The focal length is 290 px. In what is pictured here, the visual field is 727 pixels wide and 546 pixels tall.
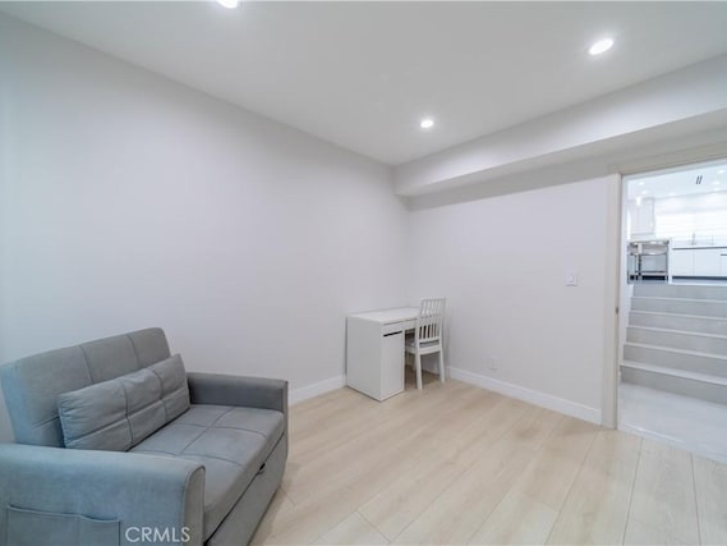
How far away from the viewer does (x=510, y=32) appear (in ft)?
5.23

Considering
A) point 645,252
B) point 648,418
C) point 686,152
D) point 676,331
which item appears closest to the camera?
point 686,152

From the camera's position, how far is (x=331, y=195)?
9.88ft

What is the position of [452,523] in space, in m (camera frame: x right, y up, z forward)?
(0.44, -1.25, 1.48)

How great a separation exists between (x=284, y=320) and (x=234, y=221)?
95 centimetres

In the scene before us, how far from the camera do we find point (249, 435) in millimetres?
1421

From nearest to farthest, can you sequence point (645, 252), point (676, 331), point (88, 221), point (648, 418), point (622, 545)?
point (622, 545), point (88, 221), point (648, 418), point (676, 331), point (645, 252)

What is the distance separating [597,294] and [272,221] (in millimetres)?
2787

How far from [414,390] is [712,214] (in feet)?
29.1

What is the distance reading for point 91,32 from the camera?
1.61 meters

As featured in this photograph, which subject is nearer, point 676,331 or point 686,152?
point 686,152

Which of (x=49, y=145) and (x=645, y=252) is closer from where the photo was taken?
(x=49, y=145)

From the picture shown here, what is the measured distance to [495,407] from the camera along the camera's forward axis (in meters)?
2.71

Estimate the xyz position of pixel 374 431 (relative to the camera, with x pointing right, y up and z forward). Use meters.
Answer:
(0.08, -1.24, 2.30)

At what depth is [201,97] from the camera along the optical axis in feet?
7.07

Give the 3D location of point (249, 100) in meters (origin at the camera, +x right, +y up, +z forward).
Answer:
(-0.89, 1.34, 2.27)

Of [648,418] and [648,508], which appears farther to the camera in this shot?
[648,418]

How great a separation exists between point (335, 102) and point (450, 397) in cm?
284

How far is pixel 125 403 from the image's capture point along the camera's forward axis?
1.33 m

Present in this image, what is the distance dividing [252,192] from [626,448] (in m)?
3.41

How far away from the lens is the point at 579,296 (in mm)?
2529

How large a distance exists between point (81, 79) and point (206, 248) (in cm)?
117

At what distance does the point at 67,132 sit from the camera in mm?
1645
